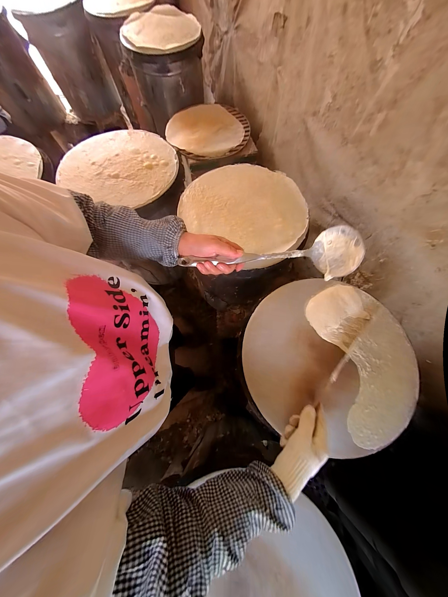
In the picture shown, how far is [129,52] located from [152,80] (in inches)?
5.13

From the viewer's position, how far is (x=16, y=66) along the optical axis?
4.404ft

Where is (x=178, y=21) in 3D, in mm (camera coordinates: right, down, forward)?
(-244, -1473, 1062)

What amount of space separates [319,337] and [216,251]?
1.049ft

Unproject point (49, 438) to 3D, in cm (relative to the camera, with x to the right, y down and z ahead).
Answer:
(-15.6, 12.5, 17.9)

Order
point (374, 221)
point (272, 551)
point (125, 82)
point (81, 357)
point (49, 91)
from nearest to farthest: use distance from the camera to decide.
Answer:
point (81, 357)
point (272, 551)
point (374, 221)
point (125, 82)
point (49, 91)

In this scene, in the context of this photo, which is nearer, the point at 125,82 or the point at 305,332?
the point at 305,332

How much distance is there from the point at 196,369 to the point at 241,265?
1.11 meters

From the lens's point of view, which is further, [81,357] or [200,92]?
[200,92]

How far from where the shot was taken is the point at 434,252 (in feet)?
1.67

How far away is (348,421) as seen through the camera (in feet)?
1.41

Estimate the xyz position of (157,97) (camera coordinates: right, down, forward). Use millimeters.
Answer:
(-387, -1163, 1156)

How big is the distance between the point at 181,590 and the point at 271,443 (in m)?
0.40

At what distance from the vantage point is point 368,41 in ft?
1.63

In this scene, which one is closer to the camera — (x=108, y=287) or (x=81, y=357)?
(x=81, y=357)

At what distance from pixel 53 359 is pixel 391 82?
0.86 meters

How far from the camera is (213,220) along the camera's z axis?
0.59m

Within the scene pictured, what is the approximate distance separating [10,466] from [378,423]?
578 millimetres

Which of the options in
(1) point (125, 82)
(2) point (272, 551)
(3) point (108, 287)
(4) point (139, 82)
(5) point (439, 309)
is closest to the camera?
(3) point (108, 287)

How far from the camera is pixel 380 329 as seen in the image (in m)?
0.48

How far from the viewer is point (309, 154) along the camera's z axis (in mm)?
820

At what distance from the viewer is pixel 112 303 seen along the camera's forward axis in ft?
0.93

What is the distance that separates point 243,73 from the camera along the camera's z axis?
1031 millimetres
